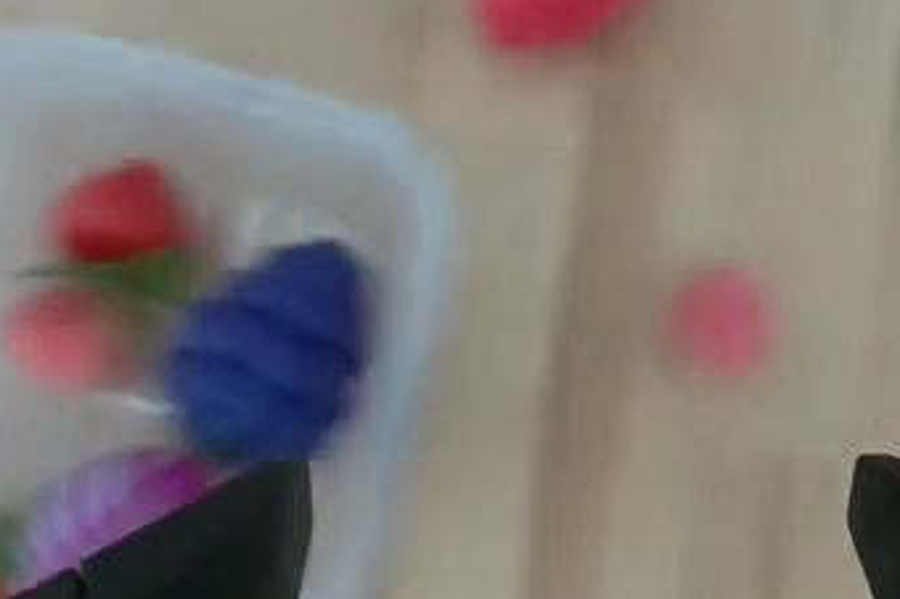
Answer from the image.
To grasp the red strawberry at column 123, row 213, the jaws have to slide left.
Ignoring sideways offset, the red strawberry at column 123, row 213 is ahead of the fingertips along the gripper's axis by 12cm.
In the wrist camera frame, the gripper points at the red strawberry at column 123, row 213 by going up.
